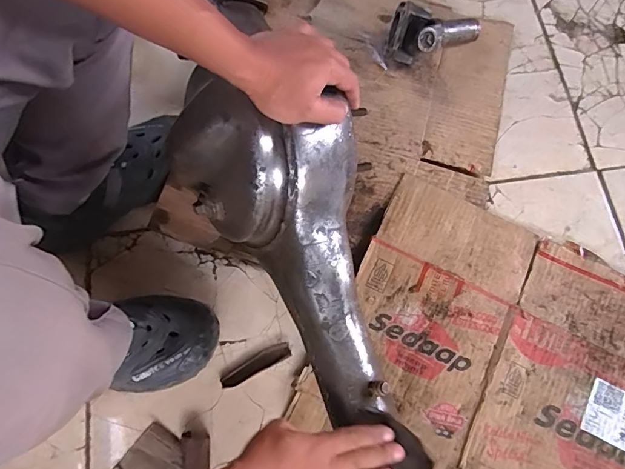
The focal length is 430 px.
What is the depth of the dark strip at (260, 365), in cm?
59.7
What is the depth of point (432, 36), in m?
0.704
